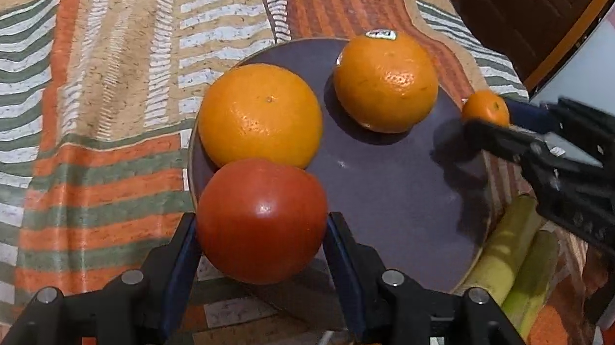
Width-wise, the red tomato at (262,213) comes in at 4.4 centimetres.
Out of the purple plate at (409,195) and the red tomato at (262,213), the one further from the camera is the purple plate.
